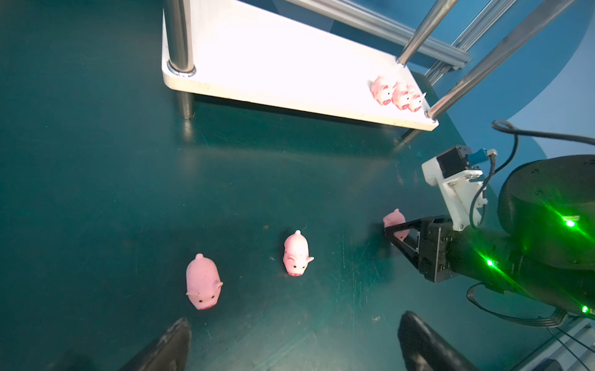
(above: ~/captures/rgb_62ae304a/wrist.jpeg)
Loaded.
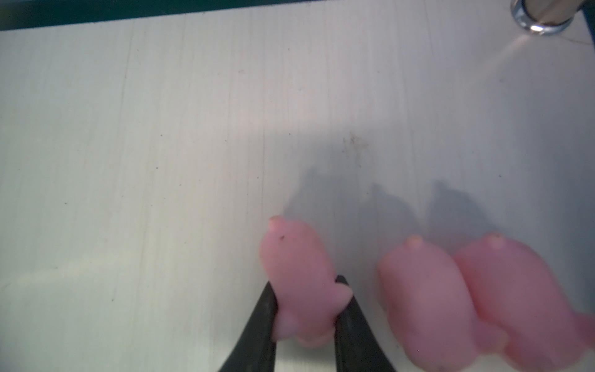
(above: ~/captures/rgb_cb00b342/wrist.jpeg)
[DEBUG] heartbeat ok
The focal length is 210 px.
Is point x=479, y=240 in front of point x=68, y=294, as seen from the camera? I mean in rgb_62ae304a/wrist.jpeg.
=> no
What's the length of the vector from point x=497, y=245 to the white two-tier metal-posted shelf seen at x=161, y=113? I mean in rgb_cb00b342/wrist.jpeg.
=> About 17.3 centimeters.
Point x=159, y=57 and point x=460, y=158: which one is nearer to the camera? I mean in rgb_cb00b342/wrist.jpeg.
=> Point x=460, y=158, by the look of it.
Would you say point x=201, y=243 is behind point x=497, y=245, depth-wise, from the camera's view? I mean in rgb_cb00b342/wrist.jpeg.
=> yes
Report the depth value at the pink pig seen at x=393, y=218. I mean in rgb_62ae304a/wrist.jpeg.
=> Roughly 33.5 centimeters.
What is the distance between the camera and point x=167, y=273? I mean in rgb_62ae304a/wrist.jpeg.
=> Roughly 21.4 centimeters.
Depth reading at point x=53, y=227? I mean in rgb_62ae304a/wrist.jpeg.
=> Approximately 19.5 centimeters.
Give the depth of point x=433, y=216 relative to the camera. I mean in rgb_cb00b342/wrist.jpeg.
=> That's 10.0 centimeters.
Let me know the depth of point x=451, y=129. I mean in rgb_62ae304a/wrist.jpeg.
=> It's roughly 61.2 centimeters from the lens.
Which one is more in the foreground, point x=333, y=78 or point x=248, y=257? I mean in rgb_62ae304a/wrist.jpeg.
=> It looks like point x=248, y=257 is nearer.
